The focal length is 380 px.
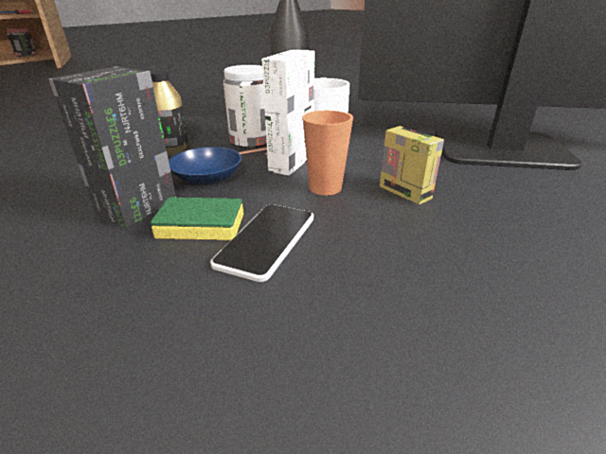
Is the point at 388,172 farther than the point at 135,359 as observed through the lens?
Yes

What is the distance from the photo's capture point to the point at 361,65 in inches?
26.09

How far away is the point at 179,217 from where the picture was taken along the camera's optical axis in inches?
17.88

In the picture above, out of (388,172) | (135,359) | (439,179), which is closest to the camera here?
(135,359)

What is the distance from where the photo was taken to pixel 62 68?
144.3 cm

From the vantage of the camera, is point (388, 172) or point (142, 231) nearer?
point (142, 231)

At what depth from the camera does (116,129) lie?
431 mm

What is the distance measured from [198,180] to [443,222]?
346mm

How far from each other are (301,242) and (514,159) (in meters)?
0.426

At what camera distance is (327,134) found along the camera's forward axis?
1.625 feet

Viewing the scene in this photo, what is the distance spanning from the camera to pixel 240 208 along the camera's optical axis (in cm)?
48.6

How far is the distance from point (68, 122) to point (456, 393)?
0.478 m

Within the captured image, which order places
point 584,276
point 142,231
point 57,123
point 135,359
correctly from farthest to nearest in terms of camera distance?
point 57,123 → point 142,231 → point 584,276 → point 135,359

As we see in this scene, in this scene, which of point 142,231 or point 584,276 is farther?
point 142,231

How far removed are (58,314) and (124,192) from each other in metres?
0.166

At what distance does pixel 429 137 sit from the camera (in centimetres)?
50.0

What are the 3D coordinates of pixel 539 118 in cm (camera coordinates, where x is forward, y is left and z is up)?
(86.6, -54.1, 24.8)

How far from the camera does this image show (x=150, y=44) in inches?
80.08

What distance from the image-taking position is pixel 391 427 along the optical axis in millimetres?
260

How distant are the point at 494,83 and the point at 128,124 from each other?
1.906 ft

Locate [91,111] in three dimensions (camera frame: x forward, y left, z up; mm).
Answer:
(400, 224, 123)

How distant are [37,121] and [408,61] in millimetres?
820

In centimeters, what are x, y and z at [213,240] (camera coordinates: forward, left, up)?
(45.5, 10.7, -1.6)
